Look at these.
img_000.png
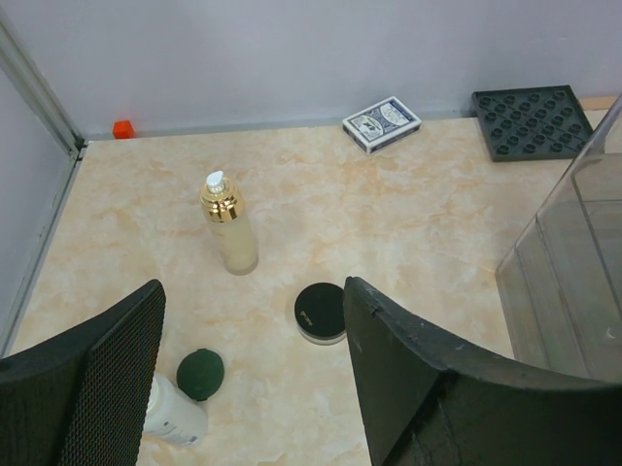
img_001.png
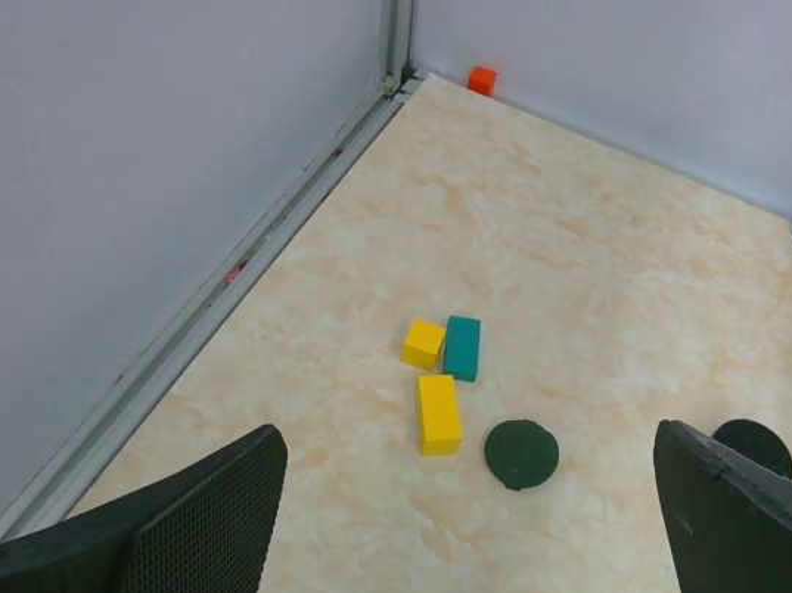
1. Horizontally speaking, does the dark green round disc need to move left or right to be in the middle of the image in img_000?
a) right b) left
a)
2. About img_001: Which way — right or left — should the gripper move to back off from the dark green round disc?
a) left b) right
a)
